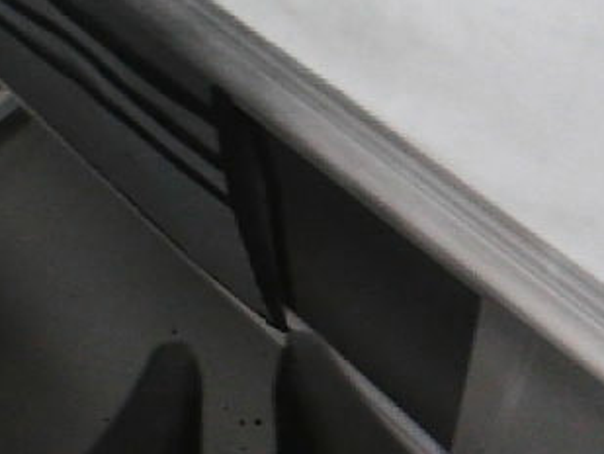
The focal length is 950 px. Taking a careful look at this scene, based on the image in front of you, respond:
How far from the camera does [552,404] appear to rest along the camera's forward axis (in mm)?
402

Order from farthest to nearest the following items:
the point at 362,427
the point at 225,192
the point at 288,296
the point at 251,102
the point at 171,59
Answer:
the point at 288,296 > the point at 225,192 > the point at 171,59 > the point at 251,102 > the point at 362,427

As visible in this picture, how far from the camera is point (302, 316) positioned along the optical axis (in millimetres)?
641

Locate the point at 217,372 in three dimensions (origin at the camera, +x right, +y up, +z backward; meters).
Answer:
(-0.108, -0.184, -1.231)

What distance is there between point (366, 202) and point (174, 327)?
1026 millimetres

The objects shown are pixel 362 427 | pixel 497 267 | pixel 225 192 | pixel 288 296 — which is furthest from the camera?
pixel 288 296

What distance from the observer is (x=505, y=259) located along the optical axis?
24.1 centimetres

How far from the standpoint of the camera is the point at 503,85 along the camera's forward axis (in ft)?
0.775

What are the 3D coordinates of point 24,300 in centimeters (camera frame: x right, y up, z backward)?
(-37.6, -9.9, -128.7)

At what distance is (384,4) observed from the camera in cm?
25.1

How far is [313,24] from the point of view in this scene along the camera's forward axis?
26.4 cm

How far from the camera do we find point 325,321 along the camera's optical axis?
60.8cm

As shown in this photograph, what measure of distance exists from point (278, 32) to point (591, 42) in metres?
0.089

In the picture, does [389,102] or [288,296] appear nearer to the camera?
[389,102]

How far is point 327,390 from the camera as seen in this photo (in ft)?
0.325

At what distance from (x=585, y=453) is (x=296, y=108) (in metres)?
0.222

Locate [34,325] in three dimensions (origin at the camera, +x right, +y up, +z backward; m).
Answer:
(-0.357, -0.131, -1.272)

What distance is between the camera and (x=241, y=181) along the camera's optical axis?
1.545 ft

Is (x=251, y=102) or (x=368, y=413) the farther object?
(x=251, y=102)

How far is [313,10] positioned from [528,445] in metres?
0.268

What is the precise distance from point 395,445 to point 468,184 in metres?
0.163

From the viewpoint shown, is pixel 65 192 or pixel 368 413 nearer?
pixel 368 413

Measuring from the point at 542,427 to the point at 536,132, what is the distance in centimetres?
22.5
